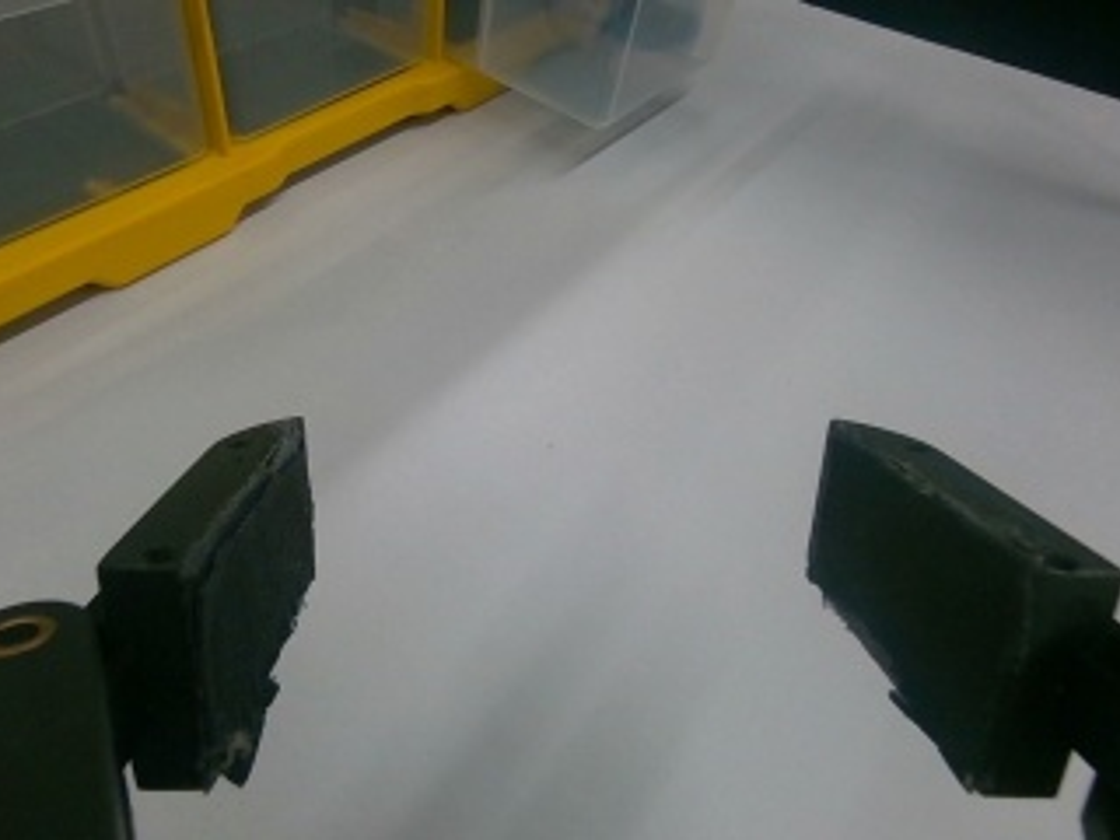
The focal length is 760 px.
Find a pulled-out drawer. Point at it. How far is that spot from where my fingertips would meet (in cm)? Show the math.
Where the fingertips would meet: at (565, 463), depth ≈ 11.2 cm
Pulled-out drawer: at (596, 54), depth ≈ 32.4 cm
Ahead = object depth - fingertip depth = 32.4 - 11.2 = 21.2 cm
Right of the fingertips ≈ 3.4 cm
Down from the fingertips ≈ -16.3 cm
Total distance = sqrt(ahead^2 + right^2 + down^2) = sqrt(21.2^2 + 3.4^2 + (-16.3)^2) = 27.0 cm
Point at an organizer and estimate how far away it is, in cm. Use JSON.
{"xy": [103, 225], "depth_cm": 25.4}
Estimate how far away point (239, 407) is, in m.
0.239
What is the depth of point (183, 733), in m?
0.070
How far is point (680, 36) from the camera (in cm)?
35.6
